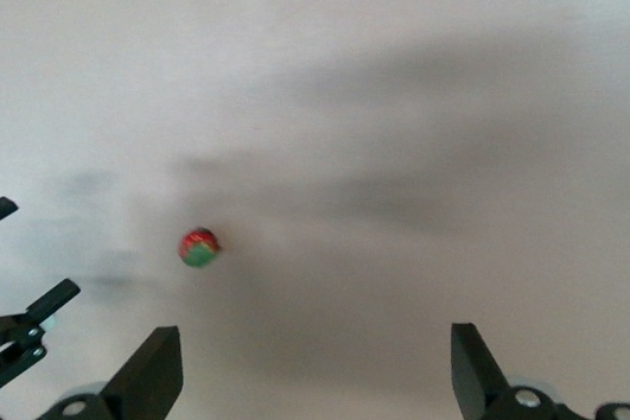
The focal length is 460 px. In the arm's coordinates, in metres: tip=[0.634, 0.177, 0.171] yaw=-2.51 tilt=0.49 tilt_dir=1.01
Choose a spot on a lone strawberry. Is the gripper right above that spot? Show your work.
Lone strawberry: at (199, 247)
Where the gripper would land: (440, 186)
Error right in the picture ≈ -0.212 m
Error up in the picture ≈ -0.084 m
Picture right, in the arm's axes = (cos(yaw), sin(yaw)) = (cos(-2.51), sin(-2.51)) = (-0.807, -0.590)
Picture up, in the arm's axes = (-sin(yaw), cos(yaw)) = (0.590, -0.807)
Move = error right · picture right + error up · picture up = -0.212 · (-0.807, -0.590) + (-0.084) · (0.590, -0.807) = (0.122, 0.193) m
New position = tip + move = (0.634, 0.177) + (0.122, 0.193) = (0.756, 0.370) m
Length of the move = √(0.122² + 0.193²) = 0.228 m
Lined up (within 0.02 m)? 0.228 ≥ 0.02, so no
